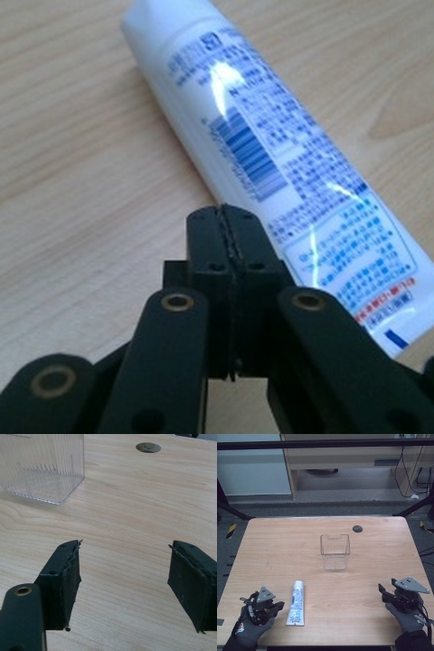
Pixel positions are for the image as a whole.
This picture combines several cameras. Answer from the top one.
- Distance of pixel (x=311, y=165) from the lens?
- 13.2 centimetres
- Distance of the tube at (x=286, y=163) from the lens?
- 13.2 centimetres
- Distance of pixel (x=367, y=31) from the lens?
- 20.7 centimetres
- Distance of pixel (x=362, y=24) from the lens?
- 20.8 centimetres
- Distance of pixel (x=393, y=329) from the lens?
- 12.6 centimetres
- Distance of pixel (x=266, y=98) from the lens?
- 13.7 centimetres
